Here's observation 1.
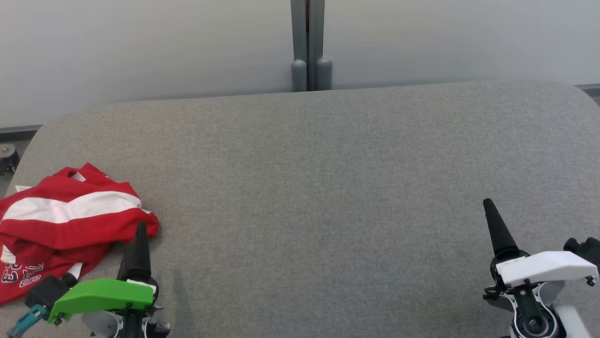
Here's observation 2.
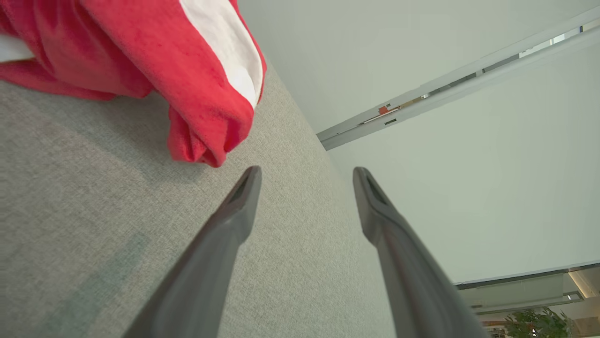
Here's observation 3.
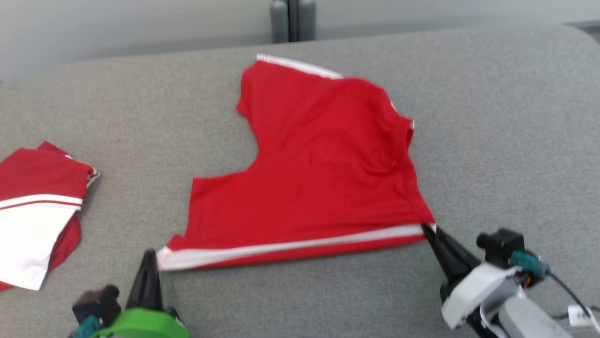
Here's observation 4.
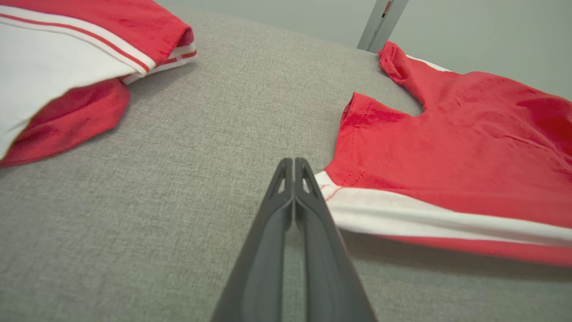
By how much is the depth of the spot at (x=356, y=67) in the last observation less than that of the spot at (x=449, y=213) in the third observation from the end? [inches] 23
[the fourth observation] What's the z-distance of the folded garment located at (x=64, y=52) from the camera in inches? 5
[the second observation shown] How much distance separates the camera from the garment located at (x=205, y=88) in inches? 5
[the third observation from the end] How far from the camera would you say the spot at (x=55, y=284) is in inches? 4
